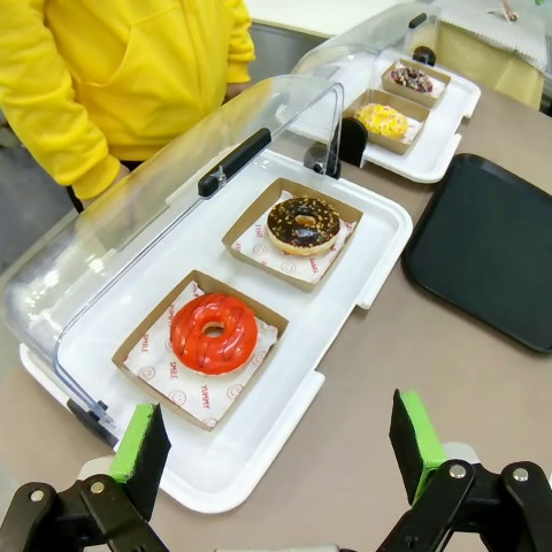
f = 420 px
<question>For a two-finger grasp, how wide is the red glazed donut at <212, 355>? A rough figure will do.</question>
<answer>To grasp the red glazed donut at <212, 355>, the gripper must open about 3 inches.</answer>
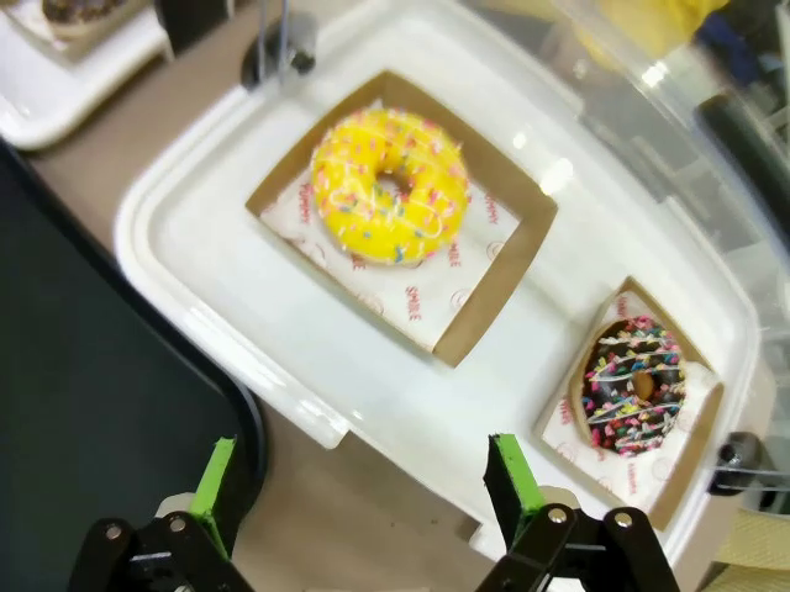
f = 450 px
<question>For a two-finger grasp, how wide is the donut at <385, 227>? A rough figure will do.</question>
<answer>To grasp the donut at <385, 227>, the gripper must open about 3 inches.</answer>
